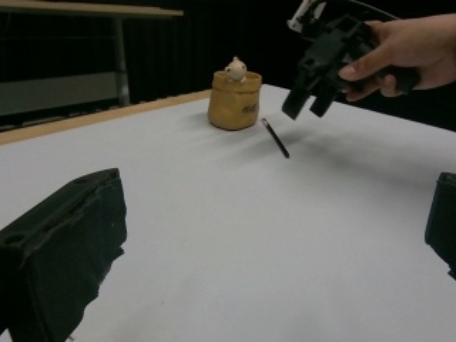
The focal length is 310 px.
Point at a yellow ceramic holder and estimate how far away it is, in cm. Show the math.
Location: (234, 100)
Opposite edges: (230, 130), (241, 61)
Apparent size = sqrt((241 - 230)^2 + (130 - 61)^2) = 70 px
True size ≈ 10.2 cm
Distance = focal length * true size / apparent size = 310 * 10.2 / 70 = 45.2 cm
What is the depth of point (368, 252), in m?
0.26
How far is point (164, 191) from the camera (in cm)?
31.9
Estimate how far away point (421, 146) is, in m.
0.50
